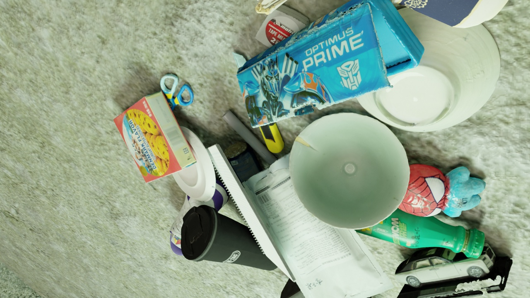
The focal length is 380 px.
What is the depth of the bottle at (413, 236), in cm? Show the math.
Opposite edges: (356, 230), (478, 256)
Actual span parallel to the image plane ≈ 20.2 cm
Span in the image = √((478 − 356)² + (256 − 230)²) = 125 px
Distance = focal length × actual span ÷ span in the image = 380 × 20.2 ÷ 125 = 61.4 cm
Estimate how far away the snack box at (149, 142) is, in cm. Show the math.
Opposite edges: (136, 102), (171, 174)
Actual span parallel to the image plane ≈ 15.0 cm
Span in the image = √((171 − 136)² + (174 − 102)²) = 80 px
Distance = focal length × actual span ÷ span in the image = 380 × 15.0 ÷ 80 = 71.2 cm
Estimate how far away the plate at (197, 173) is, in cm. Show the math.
Opposite edges: (181, 126), (207, 201)
Actual span parallel to the image plane ≈ 15.3 cm
Span in the image = √((207 − 181)² + (201 − 126)²) = 79 px
Distance = focal length × actual span ÷ span in the image = 380 × 15.3 ÷ 79 = 73.6 cm
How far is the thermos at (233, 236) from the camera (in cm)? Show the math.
Opposite edges: (182, 253), (275, 264)
Actual span parallel to the image plane ≈ 19.1 cm
Span in the image = √((275 − 182)² + (264 − 253)²) = 94 px
Distance = focal length × actual span ÷ span in the image = 380 × 19.1 ÷ 94 = 77.2 cm
